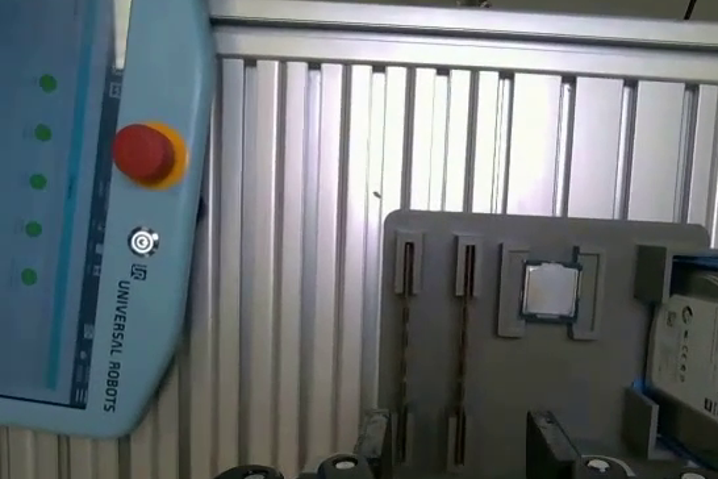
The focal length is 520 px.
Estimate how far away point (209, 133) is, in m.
0.32
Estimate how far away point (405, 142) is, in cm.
32.6
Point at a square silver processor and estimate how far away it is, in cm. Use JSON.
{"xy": [550, 283], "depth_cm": 31.7}
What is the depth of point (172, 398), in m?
0.34
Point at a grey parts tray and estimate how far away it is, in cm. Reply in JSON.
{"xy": [471, 361], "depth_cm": 33.1}
